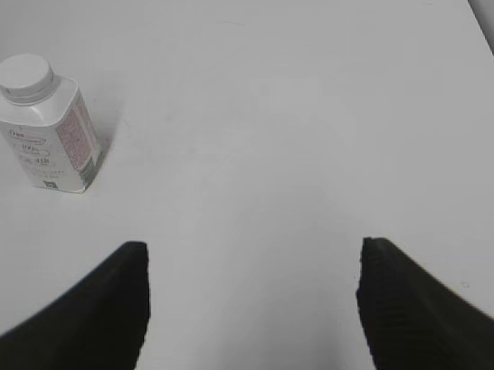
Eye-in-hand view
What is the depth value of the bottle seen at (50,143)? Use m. It's roughly 0.361 m from the lens.
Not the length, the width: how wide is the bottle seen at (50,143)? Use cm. I'd estimate 7.0 cm.
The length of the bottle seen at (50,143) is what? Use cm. around 12.7 cm
